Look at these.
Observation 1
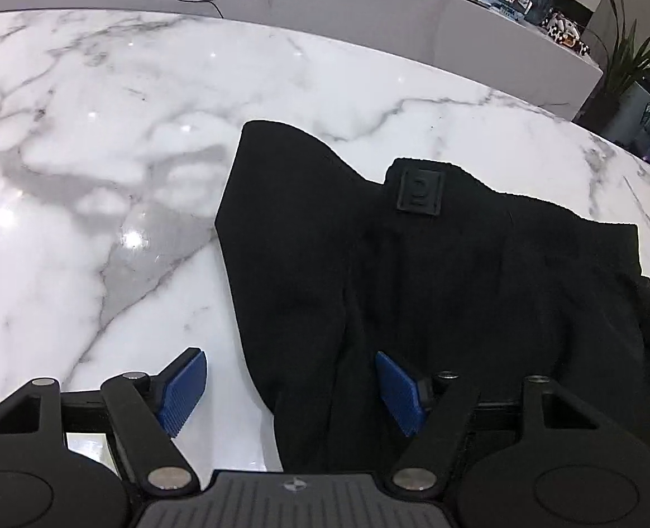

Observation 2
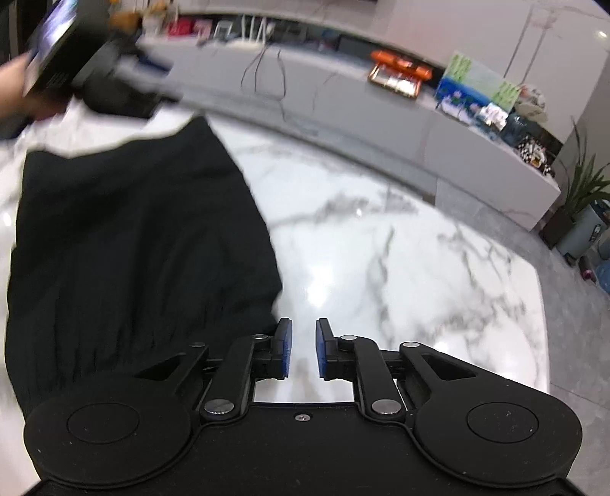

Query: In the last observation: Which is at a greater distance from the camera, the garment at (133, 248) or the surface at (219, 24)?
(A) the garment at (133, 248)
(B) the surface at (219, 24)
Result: (B)
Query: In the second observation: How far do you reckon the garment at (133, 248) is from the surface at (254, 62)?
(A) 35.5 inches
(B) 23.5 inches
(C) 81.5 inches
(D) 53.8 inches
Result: (D)
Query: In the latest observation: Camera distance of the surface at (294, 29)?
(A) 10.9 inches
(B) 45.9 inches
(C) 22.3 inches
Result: (B)
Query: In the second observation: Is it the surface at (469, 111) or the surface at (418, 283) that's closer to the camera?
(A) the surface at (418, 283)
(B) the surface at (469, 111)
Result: (A)
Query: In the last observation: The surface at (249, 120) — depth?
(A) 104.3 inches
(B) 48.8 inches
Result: (B)
